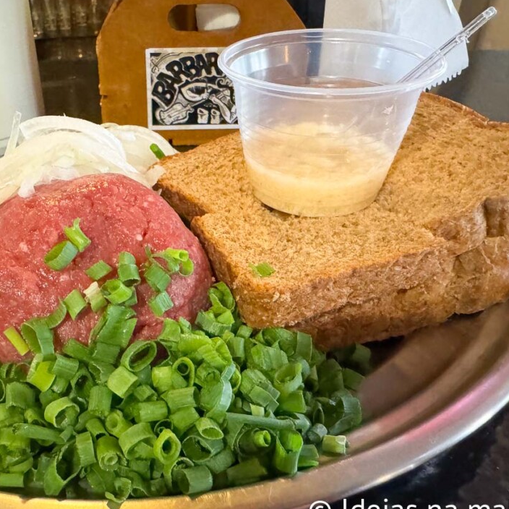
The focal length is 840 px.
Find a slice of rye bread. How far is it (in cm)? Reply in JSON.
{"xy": [428, 296], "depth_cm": 27.2}
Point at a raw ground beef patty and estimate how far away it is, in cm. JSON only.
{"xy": [42, 285], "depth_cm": 24.2}
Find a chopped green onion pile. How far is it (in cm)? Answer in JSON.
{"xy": [148, 400], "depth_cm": 22.8}
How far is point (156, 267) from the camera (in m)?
0.24
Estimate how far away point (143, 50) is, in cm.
37.7
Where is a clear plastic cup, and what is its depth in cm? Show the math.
Pixel: (323, 113)
Opposite edges: (254, 191), (396, 36)
Size in the image = sqrt((396 - 254)^2 + (191 - 36)^2) = 210 px
Actual size: about 7.0 cm
Distance = focal length * actual size / size in the image = 840 * 7.0 / 210 = 28.0 cm
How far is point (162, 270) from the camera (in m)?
0.24
